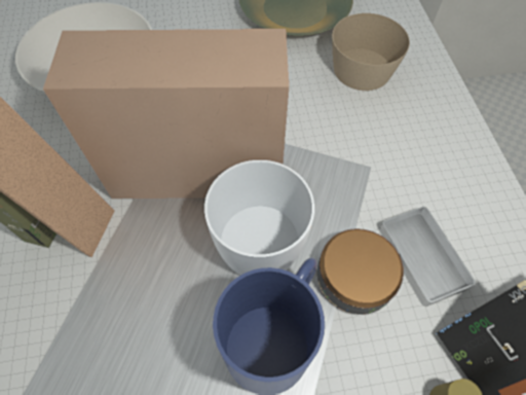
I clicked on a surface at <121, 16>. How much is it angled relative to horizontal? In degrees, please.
58

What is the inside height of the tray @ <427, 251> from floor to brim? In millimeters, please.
16

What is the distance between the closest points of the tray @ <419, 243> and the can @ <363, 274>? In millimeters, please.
9

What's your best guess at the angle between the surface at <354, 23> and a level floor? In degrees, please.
82

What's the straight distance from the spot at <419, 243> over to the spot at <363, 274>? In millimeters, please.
99

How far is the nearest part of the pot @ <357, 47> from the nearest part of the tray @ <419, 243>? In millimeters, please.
191

